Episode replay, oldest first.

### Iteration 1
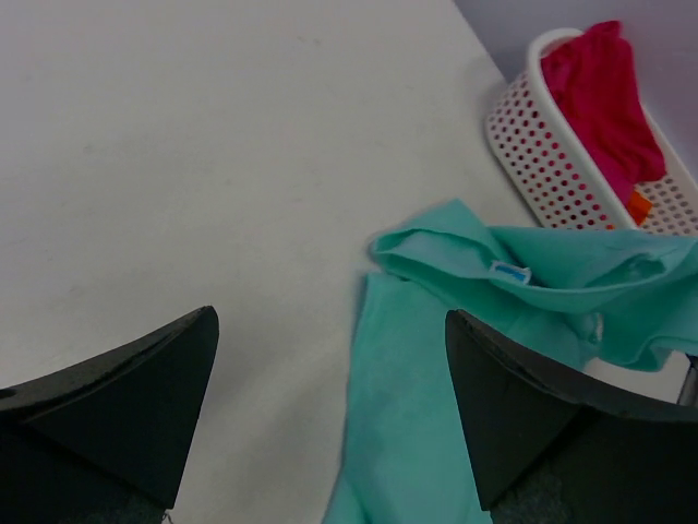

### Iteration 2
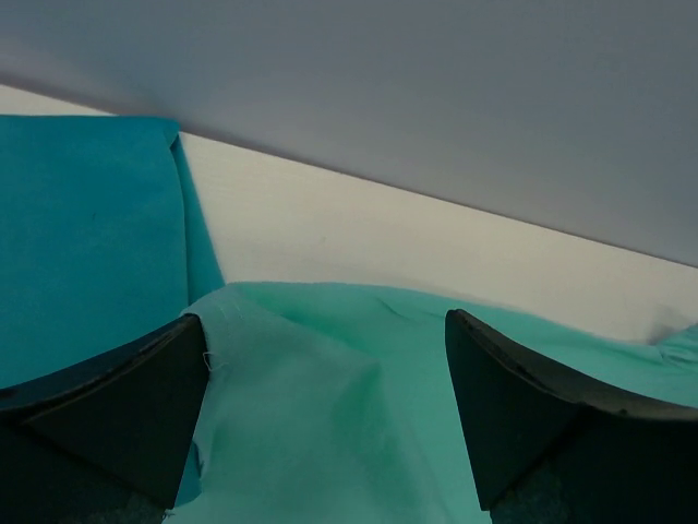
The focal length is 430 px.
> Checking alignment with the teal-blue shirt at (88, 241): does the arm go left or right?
Left
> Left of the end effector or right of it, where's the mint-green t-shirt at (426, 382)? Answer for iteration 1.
Right
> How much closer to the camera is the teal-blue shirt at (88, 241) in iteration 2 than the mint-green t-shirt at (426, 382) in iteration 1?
91 millimetres
